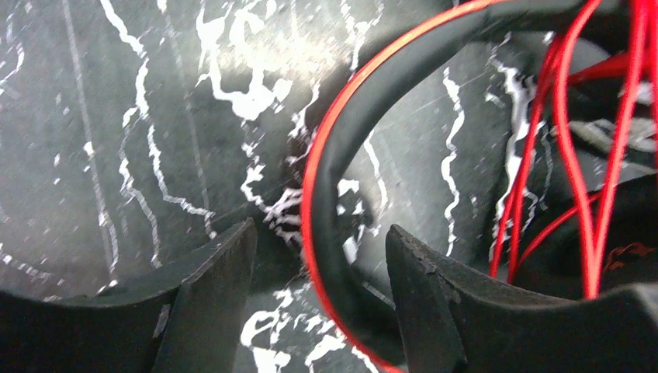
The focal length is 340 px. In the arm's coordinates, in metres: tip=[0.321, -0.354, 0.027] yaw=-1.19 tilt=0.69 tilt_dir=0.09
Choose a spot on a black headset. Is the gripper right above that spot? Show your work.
Black headset: pixel (480, 19)
Where the gripper would land: (317, 229)
Error right in the picture ≈ 0.061 m
Error up in the picture ≈ 0.085 m
Picture right, in the arm's axes = (cos(yaw), sin(yaw)) = (cos(-1.19), sin(-1.19)) = (0.372, -0.928)
Picture up, in the arm's axes = (-sin(yaw), cos(yaw)) = (0.928, 0.372)
Move = error right × picture right + error up × picture up = 0.061 × (0.372, -0.928) + 0.085 × (0.928, 0.372) = (0.102, -0.025) m
New position = tip + move = (0.321, -0.354) + (0.102, -0.025) = (0.423, -0.379) m
Length of the move = √(0.102² + (-0.025)²) = 0.105 m
Lined up (within 0.02 m)? 0.105 ≥ 0.02, so no
